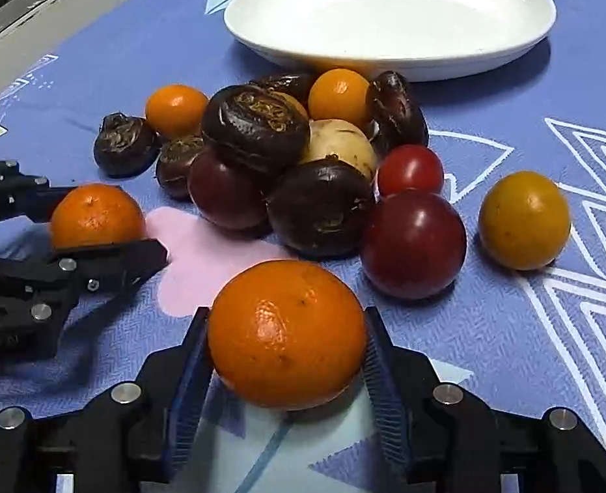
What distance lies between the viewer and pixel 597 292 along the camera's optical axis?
0.13 m

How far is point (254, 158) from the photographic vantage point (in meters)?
0.14

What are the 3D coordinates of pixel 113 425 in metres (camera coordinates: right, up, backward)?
(-0.036, -0.035, -0.065)

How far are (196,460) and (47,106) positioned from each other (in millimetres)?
366

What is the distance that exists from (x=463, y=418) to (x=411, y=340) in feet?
0.22

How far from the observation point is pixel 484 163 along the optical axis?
17.9 centimetres

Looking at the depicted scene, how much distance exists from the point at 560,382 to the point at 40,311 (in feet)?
0.57

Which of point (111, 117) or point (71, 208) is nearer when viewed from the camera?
point (71, 208)

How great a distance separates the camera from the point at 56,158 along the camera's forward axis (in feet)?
0.84

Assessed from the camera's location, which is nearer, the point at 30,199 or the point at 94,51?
the point at 30,199

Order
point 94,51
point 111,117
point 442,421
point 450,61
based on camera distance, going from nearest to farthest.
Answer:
point 442,421 → point 450,61 → point 111,117 → point 94,51

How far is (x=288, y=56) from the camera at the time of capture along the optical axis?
0.681ft

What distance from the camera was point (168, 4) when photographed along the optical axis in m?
0.44

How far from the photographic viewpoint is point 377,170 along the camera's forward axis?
17.2 cm

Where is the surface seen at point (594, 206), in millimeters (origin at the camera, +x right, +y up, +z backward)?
(136, 15, -150)

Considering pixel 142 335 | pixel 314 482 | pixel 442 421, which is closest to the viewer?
pixel 442 421

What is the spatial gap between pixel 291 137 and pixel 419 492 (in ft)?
0.43

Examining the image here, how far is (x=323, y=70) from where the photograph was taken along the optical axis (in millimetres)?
205

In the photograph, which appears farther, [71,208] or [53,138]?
[53,138]

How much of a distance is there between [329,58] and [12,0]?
1.42 m

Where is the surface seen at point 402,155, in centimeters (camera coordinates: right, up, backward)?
(4.1, 3.7, -15.8)

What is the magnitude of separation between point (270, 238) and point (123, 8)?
539mm

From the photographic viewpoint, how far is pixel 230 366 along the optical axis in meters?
0.10
